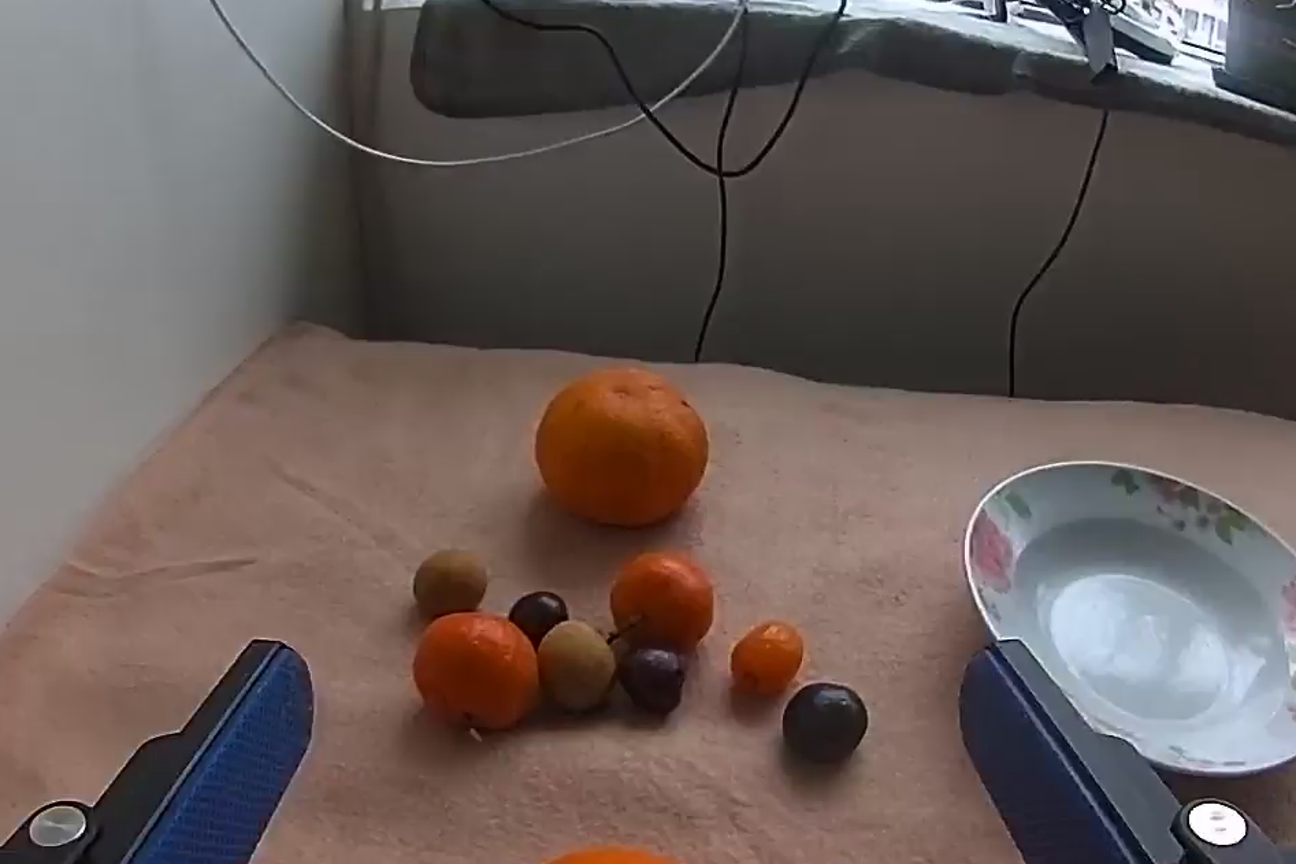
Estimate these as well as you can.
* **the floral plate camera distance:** 29.9 centimetres
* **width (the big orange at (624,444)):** 7.1 centimetres
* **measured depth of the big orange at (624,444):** 33.4 centimetres
